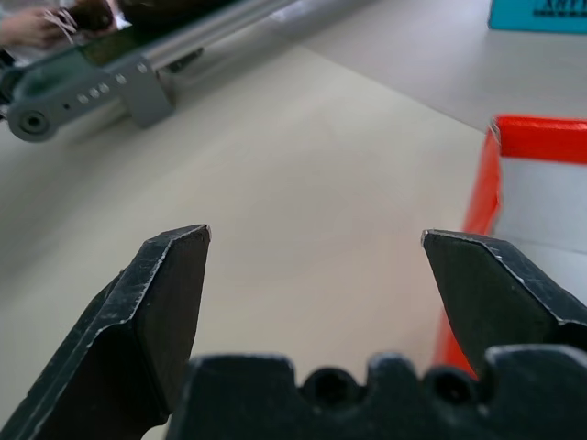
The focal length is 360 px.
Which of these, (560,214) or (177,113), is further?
(177,113)

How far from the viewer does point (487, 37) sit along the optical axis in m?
0.360

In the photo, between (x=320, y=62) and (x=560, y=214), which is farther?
(x=320, y=62)

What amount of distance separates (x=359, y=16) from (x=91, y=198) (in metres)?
0.378

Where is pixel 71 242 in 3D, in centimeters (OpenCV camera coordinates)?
(-18.0, 2.0, 29.7)

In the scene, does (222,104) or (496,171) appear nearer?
(496,171)

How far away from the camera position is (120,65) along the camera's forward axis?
335 millimetres

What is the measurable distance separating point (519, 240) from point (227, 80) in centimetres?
33.9

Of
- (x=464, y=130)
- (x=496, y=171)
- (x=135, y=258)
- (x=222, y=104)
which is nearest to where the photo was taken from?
(x=135, y=258)

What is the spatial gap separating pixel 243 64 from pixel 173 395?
1.390ft

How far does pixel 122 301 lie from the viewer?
0.061 meters

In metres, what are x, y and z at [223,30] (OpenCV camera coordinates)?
(-0.070, -0.197, 0.378)

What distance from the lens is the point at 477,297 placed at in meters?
0.078

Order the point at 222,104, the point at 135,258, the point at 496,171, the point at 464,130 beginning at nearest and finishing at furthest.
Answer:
the point at 135,258, the point at 496,171, the point at 464,130, the point at 222,104

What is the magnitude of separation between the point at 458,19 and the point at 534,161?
310mm

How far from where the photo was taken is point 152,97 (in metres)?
0.369

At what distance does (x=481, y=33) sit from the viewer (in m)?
0.367

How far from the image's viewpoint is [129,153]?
365 millimetres

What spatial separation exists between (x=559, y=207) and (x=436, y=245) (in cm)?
12.1

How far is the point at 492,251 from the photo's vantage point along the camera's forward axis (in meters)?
0.074

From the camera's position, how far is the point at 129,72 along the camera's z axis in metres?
0.343

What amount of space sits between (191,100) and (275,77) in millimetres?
97

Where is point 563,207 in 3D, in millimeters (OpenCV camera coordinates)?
(134, -5, 175)
